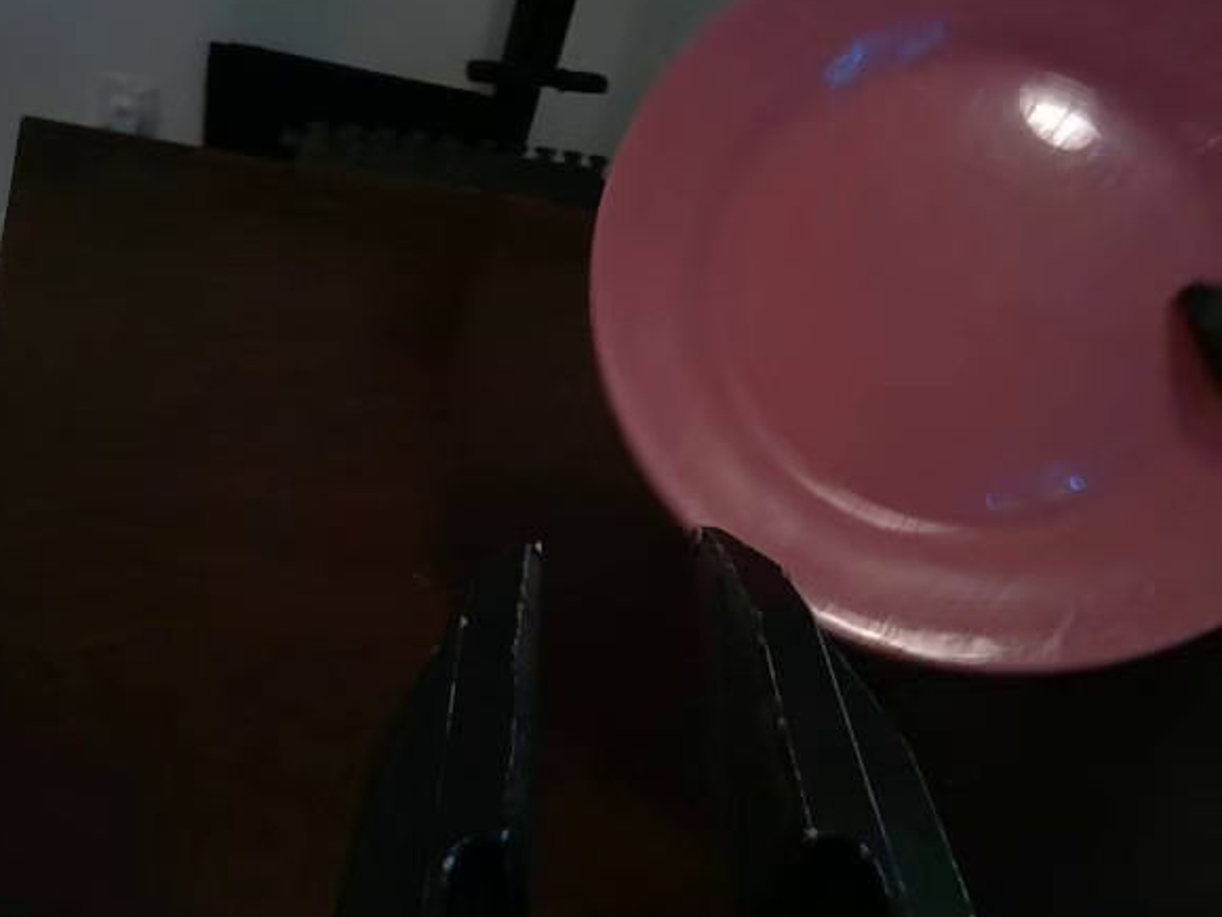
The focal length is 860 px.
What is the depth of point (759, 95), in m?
0.254
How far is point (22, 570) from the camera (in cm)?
24.5
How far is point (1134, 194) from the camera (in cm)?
24.2
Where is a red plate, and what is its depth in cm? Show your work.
Position in the image: (911, 216)
Edge pixels: (595, 311), (1172, 311)
Span in pixels = 1172 − 595 = 577 px
Actual span ≈ 16.5 cm
Distance = focal length × actual span / span in pixels = 860 × 16.5 / 577 = 24.6 cm
